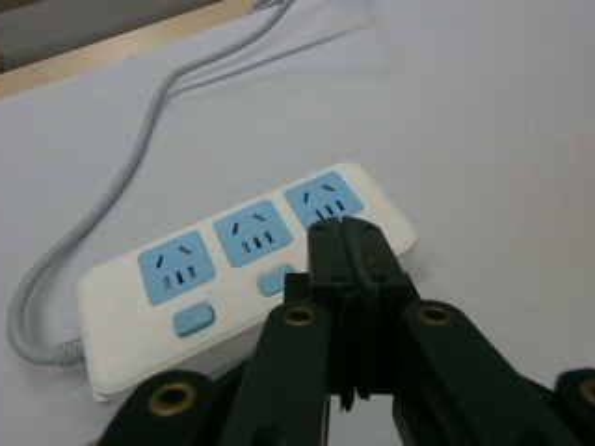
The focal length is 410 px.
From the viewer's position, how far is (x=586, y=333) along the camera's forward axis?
0.193 meters

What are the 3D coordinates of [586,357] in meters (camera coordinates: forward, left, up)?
(0.186, -0.137, -0.064)

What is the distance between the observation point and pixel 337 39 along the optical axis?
0.380 metres

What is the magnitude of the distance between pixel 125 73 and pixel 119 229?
7.49 inches

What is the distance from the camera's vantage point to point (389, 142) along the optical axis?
28.8cm

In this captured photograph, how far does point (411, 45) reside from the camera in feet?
1.191

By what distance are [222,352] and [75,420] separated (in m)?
0.080

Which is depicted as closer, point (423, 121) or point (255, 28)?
point (423, 121)

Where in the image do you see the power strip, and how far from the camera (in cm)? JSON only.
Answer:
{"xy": [138, 326], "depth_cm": 18.9}

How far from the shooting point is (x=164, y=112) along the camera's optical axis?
13.27 inches

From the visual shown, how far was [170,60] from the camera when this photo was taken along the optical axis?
15.20 inches

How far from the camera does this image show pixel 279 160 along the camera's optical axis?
0.288 meters

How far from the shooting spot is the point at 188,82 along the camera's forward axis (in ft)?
1.181

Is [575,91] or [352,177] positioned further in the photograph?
[575,91]

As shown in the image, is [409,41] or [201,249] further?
[409,41]

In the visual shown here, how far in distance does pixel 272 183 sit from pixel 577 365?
19.8 cm

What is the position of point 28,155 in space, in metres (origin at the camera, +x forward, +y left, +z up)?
(0.321, 0.211, 0.053)

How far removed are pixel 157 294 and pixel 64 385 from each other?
69 mm
